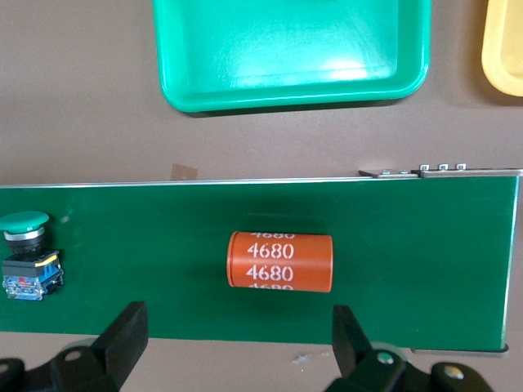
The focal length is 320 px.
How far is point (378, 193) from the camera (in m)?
0.26
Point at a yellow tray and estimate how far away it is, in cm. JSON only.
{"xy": [502, 56], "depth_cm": 29.0}
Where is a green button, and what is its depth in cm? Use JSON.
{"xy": [28, 220], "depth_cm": 27.6}
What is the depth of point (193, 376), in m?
0.39
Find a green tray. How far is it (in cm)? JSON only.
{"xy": [231, 53], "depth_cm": 32.1}
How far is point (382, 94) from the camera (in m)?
0.29
